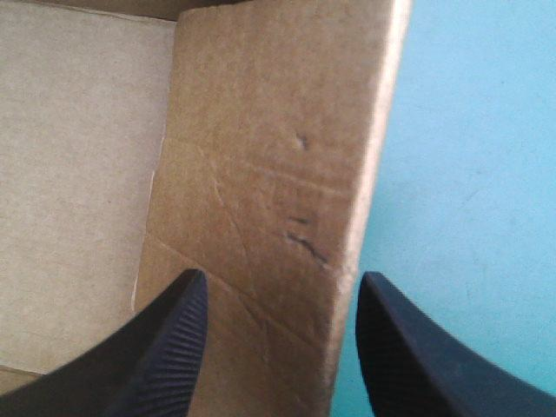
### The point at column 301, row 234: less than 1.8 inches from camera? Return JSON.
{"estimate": false}

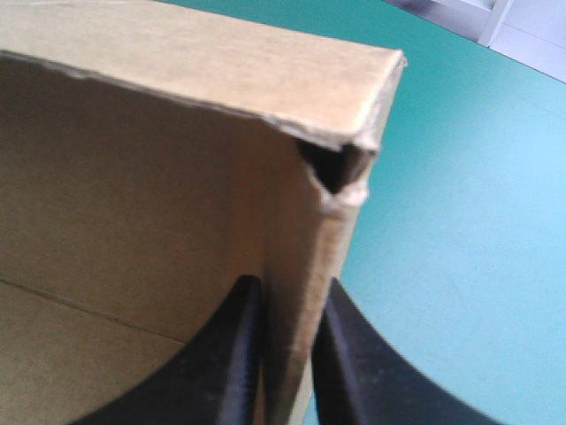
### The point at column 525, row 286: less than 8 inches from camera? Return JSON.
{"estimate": false}

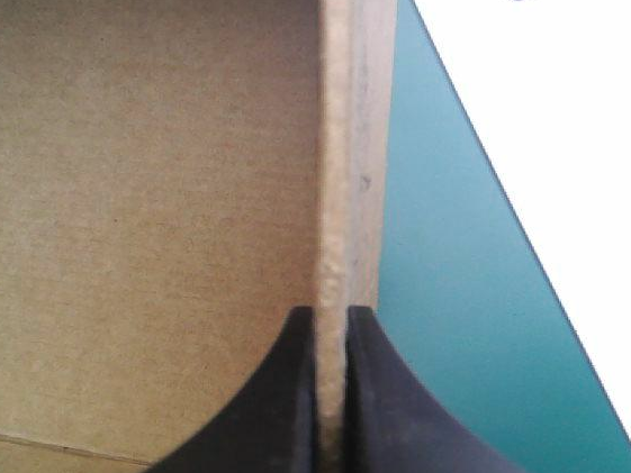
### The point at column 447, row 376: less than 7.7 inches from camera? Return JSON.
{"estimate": false}

